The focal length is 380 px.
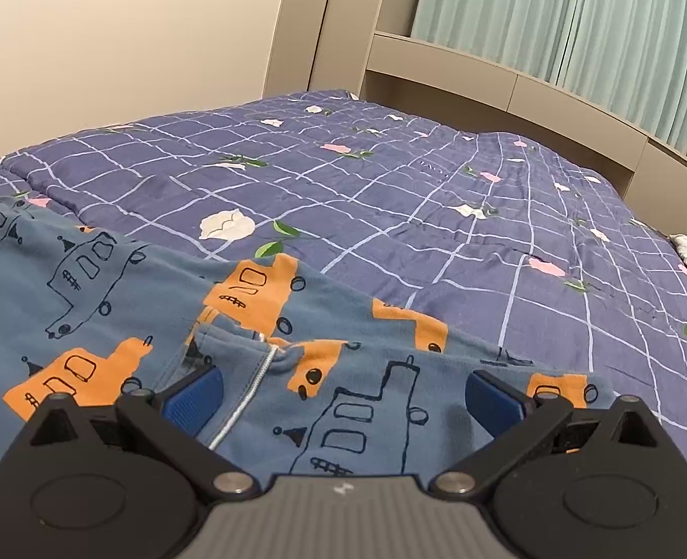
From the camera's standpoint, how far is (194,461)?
0.199 feet

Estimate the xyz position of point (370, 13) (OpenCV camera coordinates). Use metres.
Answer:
(0.126, -1.235, 1.448)

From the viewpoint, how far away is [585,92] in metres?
1.54

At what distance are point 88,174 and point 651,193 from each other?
1933mm

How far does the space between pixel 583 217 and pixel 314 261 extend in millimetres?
515

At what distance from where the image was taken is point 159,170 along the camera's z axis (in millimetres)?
351

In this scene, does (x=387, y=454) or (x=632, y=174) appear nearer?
(x=387, y=454)

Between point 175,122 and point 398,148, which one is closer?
point 175,122

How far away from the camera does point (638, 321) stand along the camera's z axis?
279 millimetres

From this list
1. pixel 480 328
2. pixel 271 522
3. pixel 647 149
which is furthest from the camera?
pixel 647 149

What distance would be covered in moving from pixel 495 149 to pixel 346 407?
953 millimetres

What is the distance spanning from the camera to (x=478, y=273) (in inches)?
11.27

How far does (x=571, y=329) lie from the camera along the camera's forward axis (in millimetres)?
231

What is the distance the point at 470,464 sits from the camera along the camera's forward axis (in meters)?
0.06

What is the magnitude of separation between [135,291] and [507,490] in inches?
7.90

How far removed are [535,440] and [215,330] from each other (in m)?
0.15

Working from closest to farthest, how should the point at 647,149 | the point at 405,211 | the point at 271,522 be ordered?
the point at 271,522
the point at 405,211
the point at 647,149

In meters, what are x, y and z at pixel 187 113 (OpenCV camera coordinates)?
(-0.282, -0.300, 0.598)

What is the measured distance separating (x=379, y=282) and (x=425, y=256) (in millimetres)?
70

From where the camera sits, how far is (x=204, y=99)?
4.903 feet

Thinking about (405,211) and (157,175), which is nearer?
(157,175)

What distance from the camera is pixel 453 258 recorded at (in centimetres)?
31.7

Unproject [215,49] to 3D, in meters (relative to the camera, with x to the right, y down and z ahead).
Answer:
(-0.569, -1.019, 1.392)
